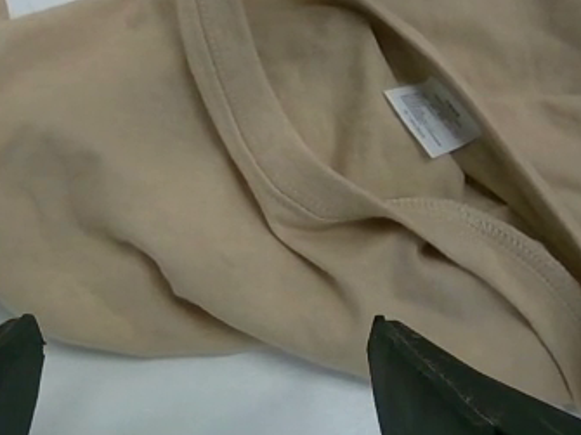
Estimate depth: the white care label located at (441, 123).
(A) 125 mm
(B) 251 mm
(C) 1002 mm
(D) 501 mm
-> B
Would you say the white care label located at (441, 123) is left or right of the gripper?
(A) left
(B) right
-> B
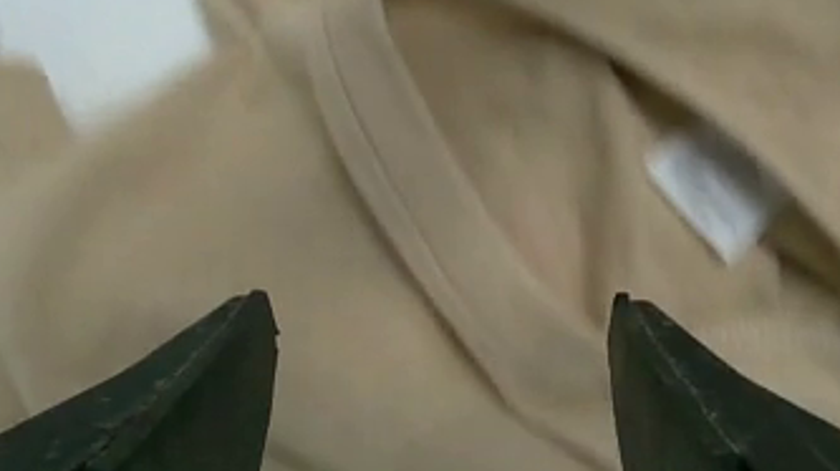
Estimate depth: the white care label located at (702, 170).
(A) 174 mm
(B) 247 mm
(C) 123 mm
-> B
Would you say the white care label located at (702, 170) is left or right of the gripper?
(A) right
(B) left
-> A
